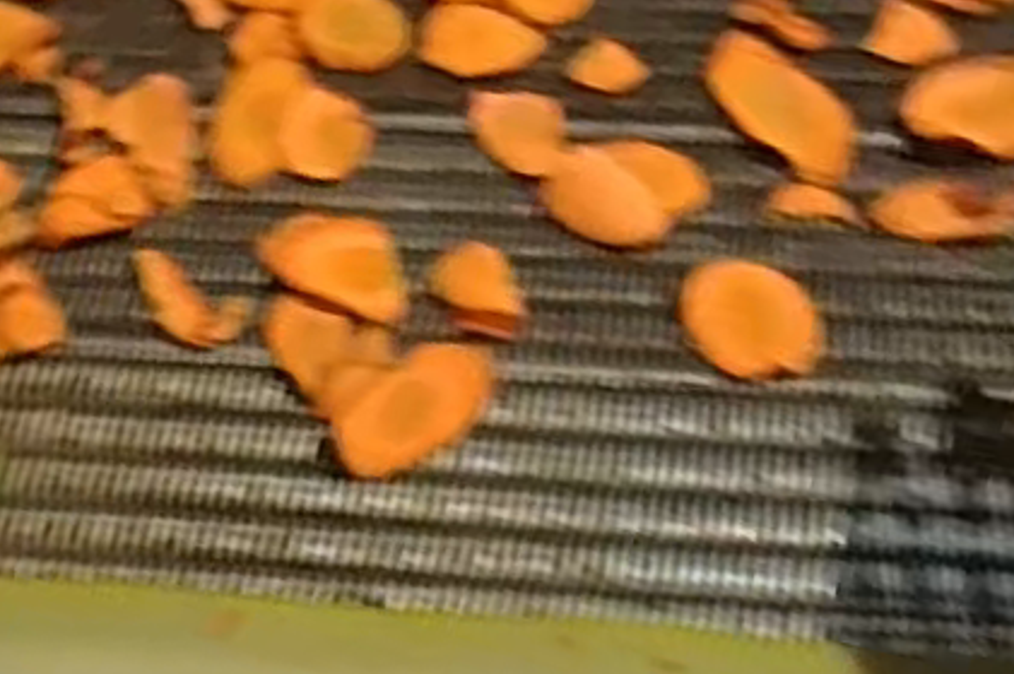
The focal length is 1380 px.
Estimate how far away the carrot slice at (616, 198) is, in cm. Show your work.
Edges: (553, 166), (663, 240)
Actual size ≈ 5.2 cm
Apparent size = √((663 − 553)² + (240 − 166)²) = 133 px
Depth = focal length × actual size ÷ apparent size = 1380 × 5.2 ÷ 133 = 54.0 cm
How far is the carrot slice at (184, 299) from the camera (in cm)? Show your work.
Edges: (132, 263), (243, 330)
Actual size ≈ 5.0 cm
Apparent size = √((243 − 132)² + (330 − 263)²) = 130 px
Depth = focal length × actual size ÷ apparent size = 1380 × 5.0 ÷ 130 = 53.1 cm
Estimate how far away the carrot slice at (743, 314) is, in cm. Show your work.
Edges: (678, 323), (823, 323)
Actual size ≈ 5.4 cm
Apparent size = 823 − 678 = 145 px
Depth = focal length × actual size ÷ apparent size = 1380 × 5.4 ÷ 145 = 51.4 cm
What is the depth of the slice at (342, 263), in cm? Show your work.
Edges: (259, 243), (407, 303)
Actual size ≈ 6.2 cm
Apparent size = √((407 − 259)² + (303 − 243)²) = 160 px
Depth = focal length × actual size ÷ apparent size = 1380 × 6.2 ÷ 160 = 53.5 cm
